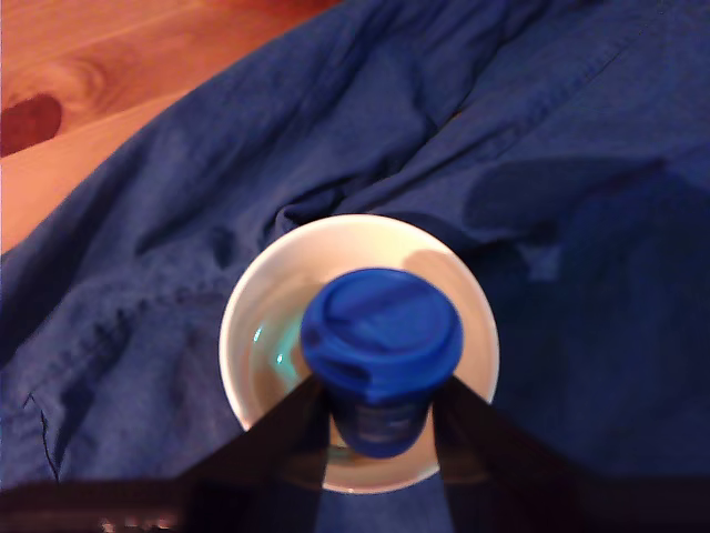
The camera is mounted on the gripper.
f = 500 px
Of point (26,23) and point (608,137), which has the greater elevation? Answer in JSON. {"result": "point (608,137)"}
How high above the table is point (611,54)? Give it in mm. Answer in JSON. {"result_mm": 38}
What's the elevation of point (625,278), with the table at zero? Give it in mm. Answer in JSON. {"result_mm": 0}
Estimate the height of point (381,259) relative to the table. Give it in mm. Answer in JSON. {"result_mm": 66}
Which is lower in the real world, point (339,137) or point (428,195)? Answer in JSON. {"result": "point (339,137)"}
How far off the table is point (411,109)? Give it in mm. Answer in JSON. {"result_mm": 20}
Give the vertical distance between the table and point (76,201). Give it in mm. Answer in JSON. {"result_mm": 39}
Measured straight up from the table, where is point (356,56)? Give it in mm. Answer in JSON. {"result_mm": 29}
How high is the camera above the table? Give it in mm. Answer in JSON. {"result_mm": 222}
